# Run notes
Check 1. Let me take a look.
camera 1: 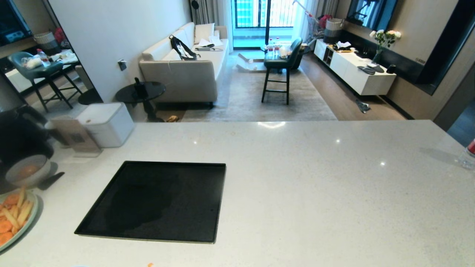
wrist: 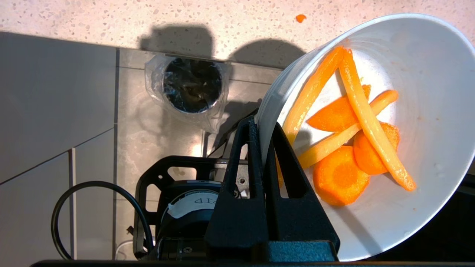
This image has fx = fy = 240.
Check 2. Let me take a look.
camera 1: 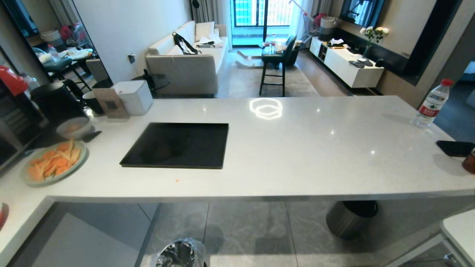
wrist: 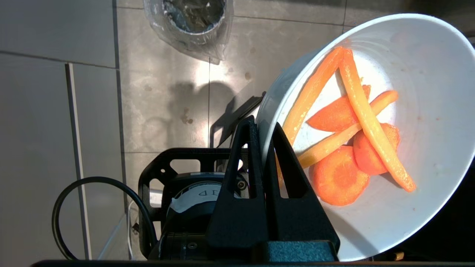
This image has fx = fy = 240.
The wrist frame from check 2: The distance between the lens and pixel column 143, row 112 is 104.7 centimeters.
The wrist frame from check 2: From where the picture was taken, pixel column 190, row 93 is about 105.7 centimeters away.
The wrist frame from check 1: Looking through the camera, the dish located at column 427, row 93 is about 19.2 centimeters away.
